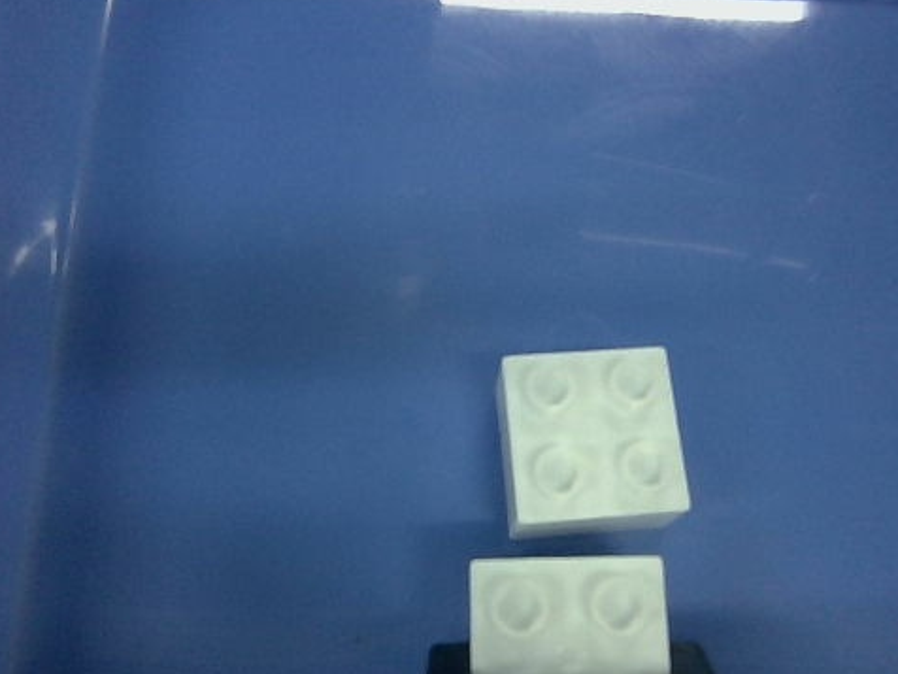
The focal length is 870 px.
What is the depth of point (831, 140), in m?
0.211
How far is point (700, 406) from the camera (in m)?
0.186
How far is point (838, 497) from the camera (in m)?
0.182
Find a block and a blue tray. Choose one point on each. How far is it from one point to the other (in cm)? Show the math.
Block: at (570, 633), depth ≈ 14.0 cm
Blue tray: at (238, 191), depth ≈ 19.4 cm
Offset across the image ≈ 10.7 cm
Depth offset = 19.4 - 14.0 = 5.4 cm
Straight-line distance = sqrt(offset across the image^2 + depth offset^2) = sqrt(10.7^2 + 5.4^2) = 12.0 cm
